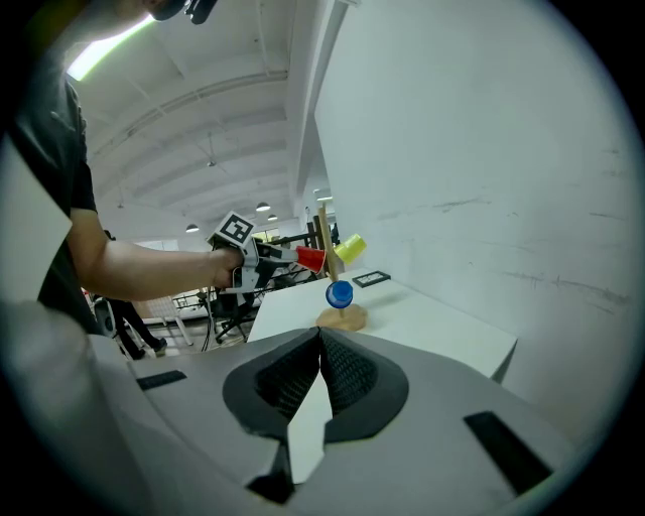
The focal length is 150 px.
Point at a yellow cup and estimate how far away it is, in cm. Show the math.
Position in the image: (348, 251)
Endpoints: (340, 257), (360, 237)
Size in the image = √((360 − 340)² + (257 − 237)²) = 28 px
Physical size ≈ 7.7 cm
Depth = focal length × physical size ÷ size in the image = 150 × 7.7 ÷ 28 = 41.2 cm
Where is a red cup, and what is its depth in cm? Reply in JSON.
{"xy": [312, 258], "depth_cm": 40.1}
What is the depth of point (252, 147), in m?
3.200
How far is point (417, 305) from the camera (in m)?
0.416
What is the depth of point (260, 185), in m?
4.661
